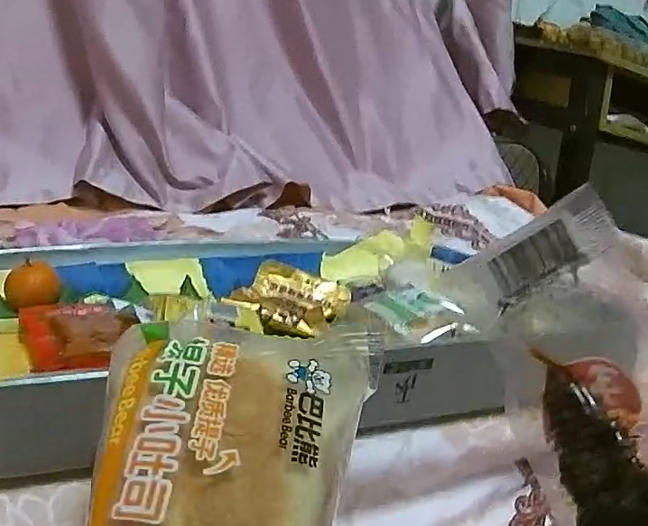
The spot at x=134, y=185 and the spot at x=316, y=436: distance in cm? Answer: 73.5 cm
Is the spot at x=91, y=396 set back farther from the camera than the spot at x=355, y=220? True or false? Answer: false
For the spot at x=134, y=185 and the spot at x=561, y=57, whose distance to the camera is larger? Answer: the spot at x=561, y=57
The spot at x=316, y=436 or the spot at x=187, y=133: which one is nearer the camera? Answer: the spot at x=316, y=436
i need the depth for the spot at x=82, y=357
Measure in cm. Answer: 28.0 cm
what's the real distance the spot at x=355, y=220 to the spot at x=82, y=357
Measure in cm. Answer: 41.4 cm
